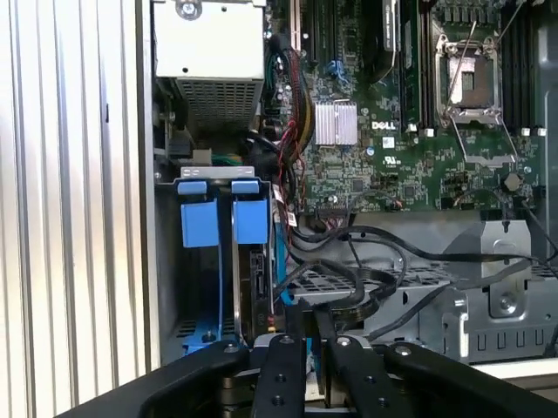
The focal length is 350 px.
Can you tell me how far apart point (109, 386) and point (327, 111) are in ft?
1.15

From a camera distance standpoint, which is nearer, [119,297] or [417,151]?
[119,297]

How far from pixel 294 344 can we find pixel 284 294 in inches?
6.03

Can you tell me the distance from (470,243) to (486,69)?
8.33 inches

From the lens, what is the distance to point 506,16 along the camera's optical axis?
1.267 ft

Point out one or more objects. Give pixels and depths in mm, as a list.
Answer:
- disk (259,279): 217 mm

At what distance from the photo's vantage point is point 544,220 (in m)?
0.39

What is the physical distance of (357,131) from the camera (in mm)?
354

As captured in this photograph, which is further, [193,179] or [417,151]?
[417,151]

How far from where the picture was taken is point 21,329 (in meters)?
0.33

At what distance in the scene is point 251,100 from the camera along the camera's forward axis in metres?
0.24

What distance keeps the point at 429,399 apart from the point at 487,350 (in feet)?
0.85

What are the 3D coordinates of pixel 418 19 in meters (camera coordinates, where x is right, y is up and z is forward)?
(0.145, 0.201, 0.354)

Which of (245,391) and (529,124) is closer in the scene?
(245,391)

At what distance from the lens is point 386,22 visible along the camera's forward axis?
293mm

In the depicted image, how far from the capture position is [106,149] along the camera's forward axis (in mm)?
341

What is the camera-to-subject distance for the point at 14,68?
32.7cm

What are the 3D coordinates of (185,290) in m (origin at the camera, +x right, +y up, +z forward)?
(-0.084, -0.069, 0.312)
